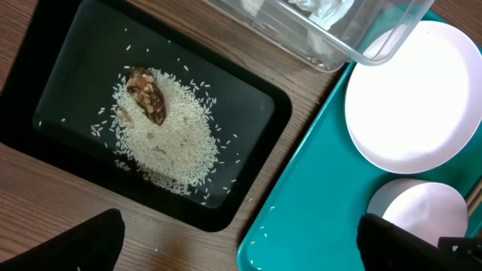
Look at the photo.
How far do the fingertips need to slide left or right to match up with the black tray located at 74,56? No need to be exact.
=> Estimate: 19 cm to the left.
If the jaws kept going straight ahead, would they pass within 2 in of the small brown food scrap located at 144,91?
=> No.
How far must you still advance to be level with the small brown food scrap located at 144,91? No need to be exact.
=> Approximately 19 cm.
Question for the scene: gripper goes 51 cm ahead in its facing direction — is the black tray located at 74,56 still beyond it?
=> No.
